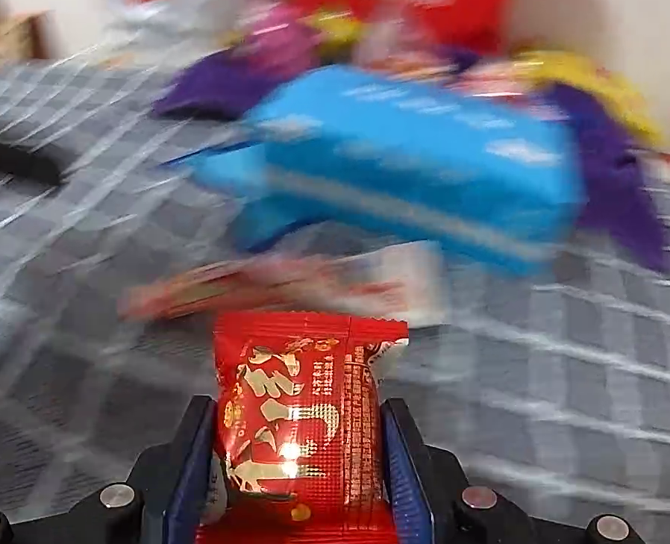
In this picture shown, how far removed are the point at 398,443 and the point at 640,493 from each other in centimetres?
12.3

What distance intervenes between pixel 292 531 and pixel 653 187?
0.377 metres

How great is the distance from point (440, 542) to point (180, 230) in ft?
0.657

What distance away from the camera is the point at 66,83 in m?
0.369

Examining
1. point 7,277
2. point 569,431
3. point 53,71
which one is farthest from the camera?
point 53,71

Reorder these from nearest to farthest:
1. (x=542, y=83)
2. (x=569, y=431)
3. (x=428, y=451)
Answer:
(x=428, y=451) < (x=569, y=431) < (x=542, y=83)

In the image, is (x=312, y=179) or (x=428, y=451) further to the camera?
(x=312, y=179)

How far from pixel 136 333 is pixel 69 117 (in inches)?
10.23

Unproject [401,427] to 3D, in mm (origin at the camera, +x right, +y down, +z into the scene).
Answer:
(15, 35, 98)

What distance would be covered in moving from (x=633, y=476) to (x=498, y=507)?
118 mm

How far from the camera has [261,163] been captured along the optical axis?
0.234m

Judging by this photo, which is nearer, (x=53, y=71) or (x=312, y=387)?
(x=312, y=387)

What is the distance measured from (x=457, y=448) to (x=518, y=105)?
0.237m

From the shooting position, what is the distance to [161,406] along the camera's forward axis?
0.153 metres

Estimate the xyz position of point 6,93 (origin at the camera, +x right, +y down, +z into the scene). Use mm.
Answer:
(-336, -192, 361)

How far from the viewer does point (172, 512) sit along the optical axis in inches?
2.71

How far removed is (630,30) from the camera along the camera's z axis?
16.50 inches

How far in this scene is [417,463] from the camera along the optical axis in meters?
0.085

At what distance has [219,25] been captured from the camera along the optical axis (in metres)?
0.461

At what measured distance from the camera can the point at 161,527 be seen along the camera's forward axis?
65 mm

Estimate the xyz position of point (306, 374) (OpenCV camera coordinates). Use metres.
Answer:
(-0.007, 0.024, 0.106)

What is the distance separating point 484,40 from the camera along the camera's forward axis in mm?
408

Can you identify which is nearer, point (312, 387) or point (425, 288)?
point (312, 387)
